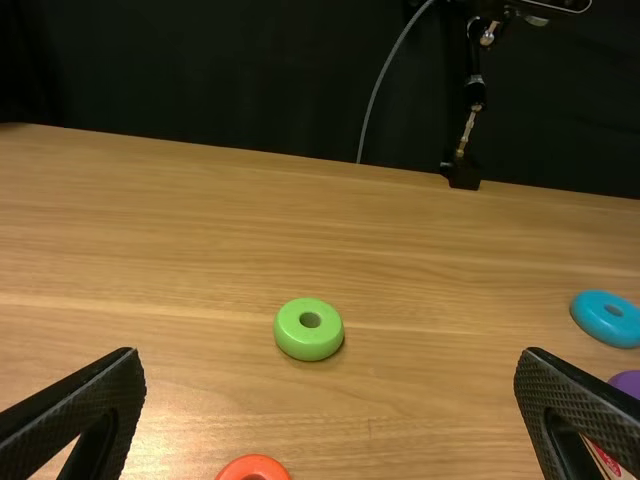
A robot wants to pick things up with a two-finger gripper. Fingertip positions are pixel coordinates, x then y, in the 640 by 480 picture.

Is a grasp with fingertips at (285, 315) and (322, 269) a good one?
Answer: No

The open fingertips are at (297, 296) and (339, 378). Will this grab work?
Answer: Yes

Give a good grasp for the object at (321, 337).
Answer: [[259, 327], [355, 344]]

